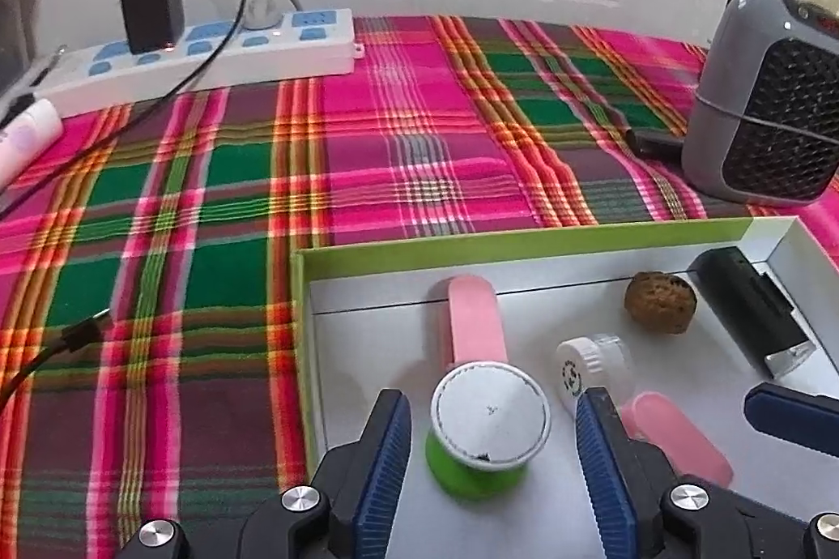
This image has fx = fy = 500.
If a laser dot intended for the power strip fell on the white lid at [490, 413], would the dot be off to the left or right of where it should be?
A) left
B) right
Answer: B
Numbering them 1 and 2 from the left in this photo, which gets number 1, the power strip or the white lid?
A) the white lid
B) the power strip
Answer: B
